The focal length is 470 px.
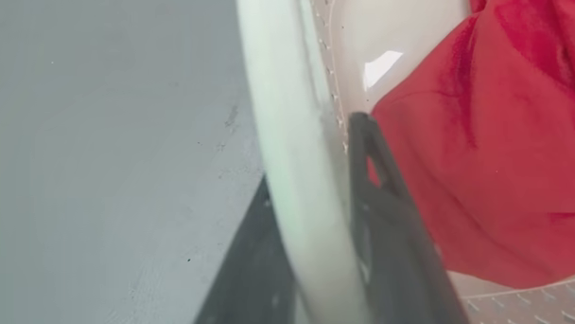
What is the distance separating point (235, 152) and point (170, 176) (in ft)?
0.113

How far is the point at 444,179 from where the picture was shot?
0.191m

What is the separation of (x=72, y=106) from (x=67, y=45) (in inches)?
1.27

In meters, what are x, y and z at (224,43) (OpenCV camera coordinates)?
(-0.033, -0.062, 0.242)

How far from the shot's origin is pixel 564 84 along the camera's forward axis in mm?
177

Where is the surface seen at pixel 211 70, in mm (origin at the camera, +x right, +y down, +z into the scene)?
(-39, -48, 242)

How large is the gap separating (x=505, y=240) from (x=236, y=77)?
0.150 m

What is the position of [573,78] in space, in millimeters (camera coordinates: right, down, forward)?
(119, -34, 177)

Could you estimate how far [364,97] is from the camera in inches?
9.15

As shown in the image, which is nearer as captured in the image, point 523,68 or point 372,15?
point 523,68

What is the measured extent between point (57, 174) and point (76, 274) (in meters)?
0.050

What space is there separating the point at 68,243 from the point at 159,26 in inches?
4.62

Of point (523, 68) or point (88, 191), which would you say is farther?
point (88, 191)

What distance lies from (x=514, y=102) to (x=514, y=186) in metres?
0.034

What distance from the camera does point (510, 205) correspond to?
0.182 m

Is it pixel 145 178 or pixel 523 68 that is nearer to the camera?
pixel 523 68

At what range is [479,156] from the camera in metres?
0.182

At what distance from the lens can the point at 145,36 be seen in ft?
0.802

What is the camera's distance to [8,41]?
0.250m

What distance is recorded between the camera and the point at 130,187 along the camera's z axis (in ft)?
0.808

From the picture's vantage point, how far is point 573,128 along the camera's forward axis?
174 millimetres
